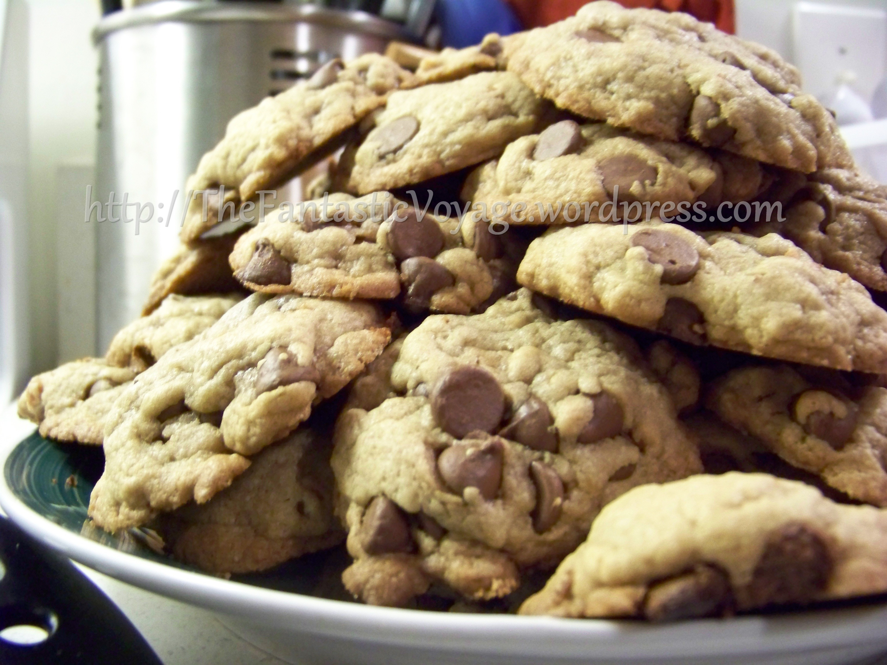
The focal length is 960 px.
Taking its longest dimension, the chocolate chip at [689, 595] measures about 1.3 cm.
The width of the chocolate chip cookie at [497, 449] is 6.6 cm.
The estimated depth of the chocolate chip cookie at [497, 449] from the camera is 17.7 cm.
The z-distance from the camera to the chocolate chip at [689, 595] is 14.4 cm.
